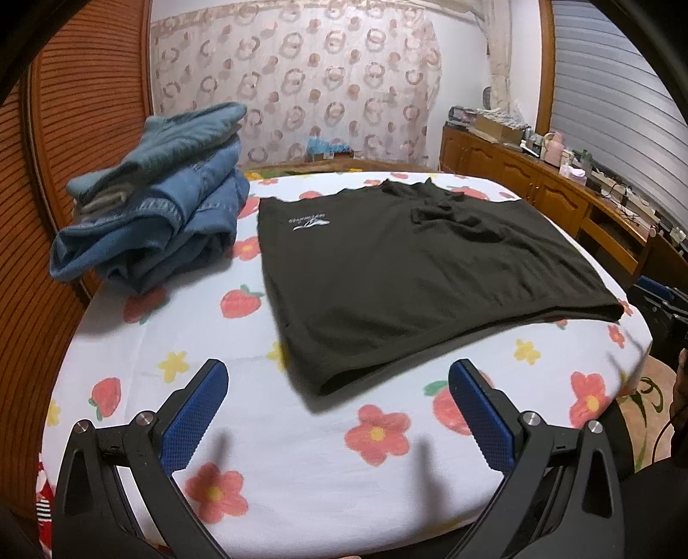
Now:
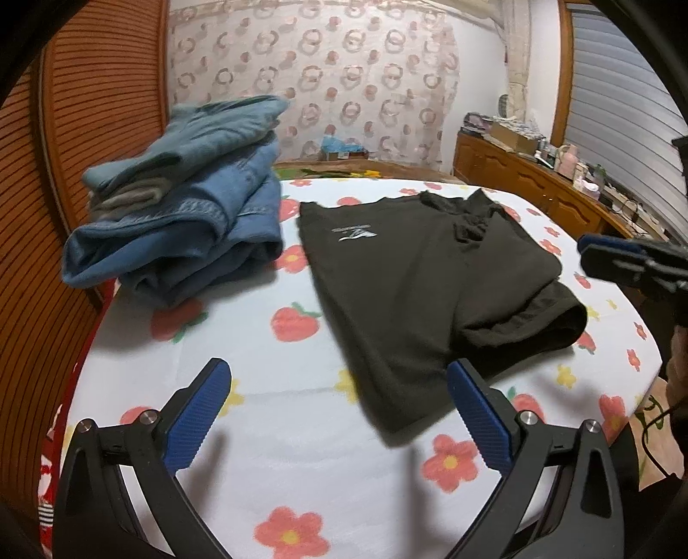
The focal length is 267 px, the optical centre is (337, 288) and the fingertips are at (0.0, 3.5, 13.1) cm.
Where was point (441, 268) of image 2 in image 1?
[388, 248]
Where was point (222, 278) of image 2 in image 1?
[184, 267]
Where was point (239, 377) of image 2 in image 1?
[187, 350]
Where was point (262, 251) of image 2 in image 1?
[216, 241]
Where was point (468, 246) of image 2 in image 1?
[421, 227]
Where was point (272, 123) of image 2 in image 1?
[231, 128]
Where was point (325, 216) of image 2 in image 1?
[281, 209]
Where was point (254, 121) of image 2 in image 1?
[212, 127]
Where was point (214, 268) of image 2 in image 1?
[175, 258]
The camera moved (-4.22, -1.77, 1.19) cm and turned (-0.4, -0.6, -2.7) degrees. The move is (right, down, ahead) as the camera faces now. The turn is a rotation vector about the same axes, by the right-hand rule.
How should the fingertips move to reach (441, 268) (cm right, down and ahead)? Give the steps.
Same point in image 1: (388, 248)
Lens distortion: too large to triangulate
Depth by eye ≈ 22.4 cm
Right of the camera ≈ 9.3 cm
Down from the camera ≈ -1.8 cm
Offset = (right, down, depth) − fingertips = (9.3, -1.8, 22.4) − (0.0, 3.5, 13.1) = (9.3, -5.3, 9.3) cm
Between the fingers? no
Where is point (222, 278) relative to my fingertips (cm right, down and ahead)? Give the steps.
Same point in image 1: (184, 267)
Lens distortion: too large to triangulate
Depth by eye ≈ 20.6 cm
Right of the camera ≈ -9.5 cm
Down from the camera ≈ -0.9 cm
Offset = (right, down, depth) − fingertips = (-9.5, -0.9, 20.6) − (0.0, 3.5, 13.1) = (-9.5, -4.4, 7.5) cm
Between the fingers? no
